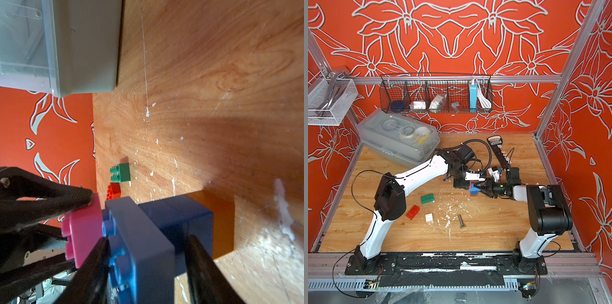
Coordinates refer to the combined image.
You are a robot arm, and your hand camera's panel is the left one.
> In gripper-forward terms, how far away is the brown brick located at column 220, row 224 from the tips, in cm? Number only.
1.6
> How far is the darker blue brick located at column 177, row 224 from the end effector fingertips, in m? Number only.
0.020
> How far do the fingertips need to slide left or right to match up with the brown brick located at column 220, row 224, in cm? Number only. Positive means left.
-4.6
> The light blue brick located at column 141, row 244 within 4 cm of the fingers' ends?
yep
